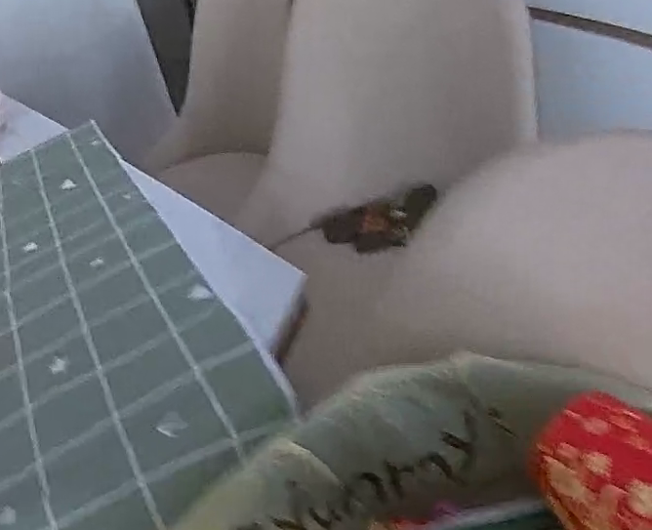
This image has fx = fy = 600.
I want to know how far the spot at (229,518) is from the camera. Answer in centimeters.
around 19.1 cm

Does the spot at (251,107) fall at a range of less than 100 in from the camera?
yes

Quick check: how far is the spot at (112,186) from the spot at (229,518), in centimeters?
around 42.5 cm

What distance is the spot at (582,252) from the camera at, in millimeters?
around 239 mm

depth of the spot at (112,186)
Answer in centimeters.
around 54.6 cm

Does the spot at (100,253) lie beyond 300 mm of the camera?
yes

